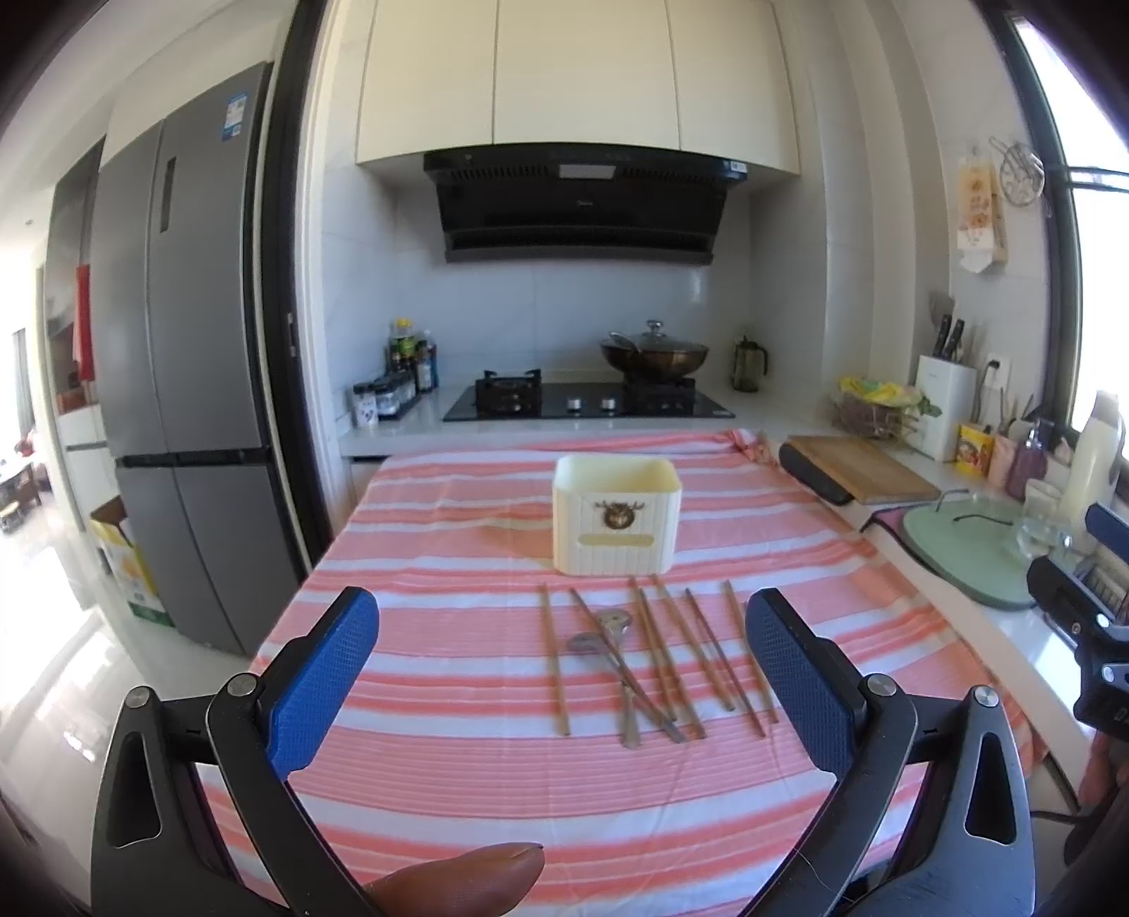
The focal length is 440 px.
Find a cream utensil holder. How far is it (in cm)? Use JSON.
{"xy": [617, 507], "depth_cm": 51.8}
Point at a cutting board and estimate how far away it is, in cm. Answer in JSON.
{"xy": [852, 463], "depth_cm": 71.4}
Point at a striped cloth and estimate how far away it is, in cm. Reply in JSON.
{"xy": [444, 756], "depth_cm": 30.4}
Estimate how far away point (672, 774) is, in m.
0.286
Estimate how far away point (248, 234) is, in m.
0.695
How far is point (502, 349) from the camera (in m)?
1.459
